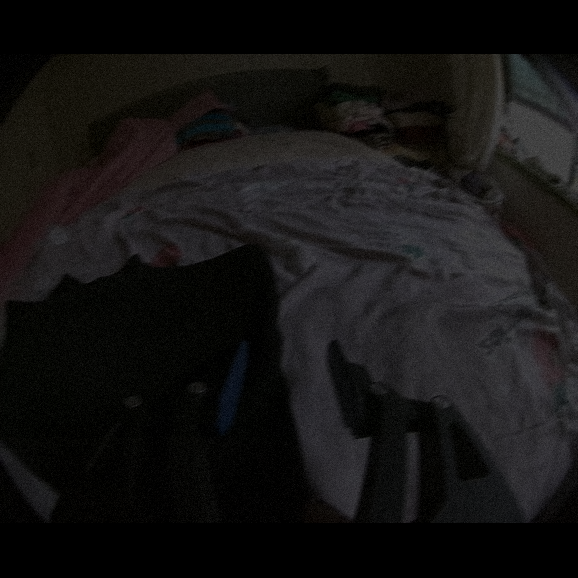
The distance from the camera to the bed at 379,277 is 19.1 centimetres.
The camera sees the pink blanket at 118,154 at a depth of 63.4 centimetres.
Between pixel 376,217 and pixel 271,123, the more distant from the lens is pixel 271,123.
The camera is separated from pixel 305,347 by 14.9 centimetres.
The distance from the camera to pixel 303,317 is 16.6 centimetres.
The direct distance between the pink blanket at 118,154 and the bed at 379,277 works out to 112.0 centimetres.
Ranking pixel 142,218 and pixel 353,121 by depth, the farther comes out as pixel 353,121.
